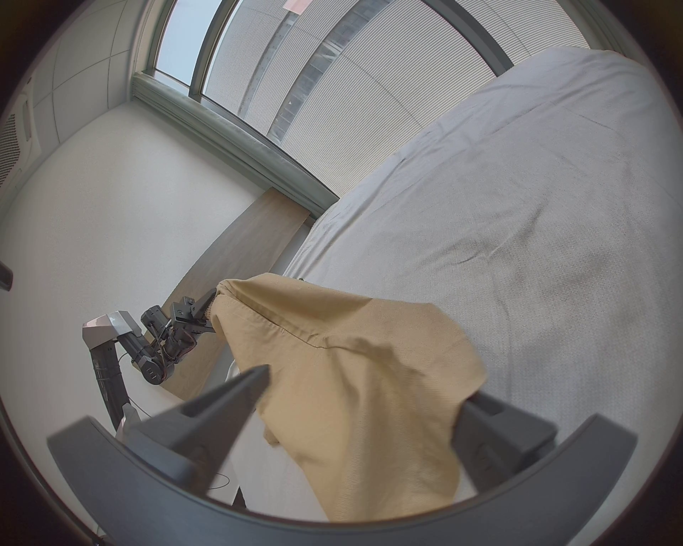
> Which lies at the greater depth: the surface at column 227, row 221 or the surface at column 369, row 215?
The surface at column 227, row 221.
> Hey, which is nearer the camera, the surface at column 287, row 211 or the surface at column 201, row 236?
The surface at column 201, row 236.
> I'd like the distance from the camera to the surface at column 195, row 326.
About 29.1 centimetres.
> Next, the distance between the surface at column 201, row 236 and the surface at column 195, row 326.
About 98.4 centimetres.
> So how far away from us is the surface at column 206, row 188 in this picture?
About 109.1 centimetres.
> The surface at column 227, row 221 is how far from the surface at column 451, row 117?
About 138.3 centimetres.
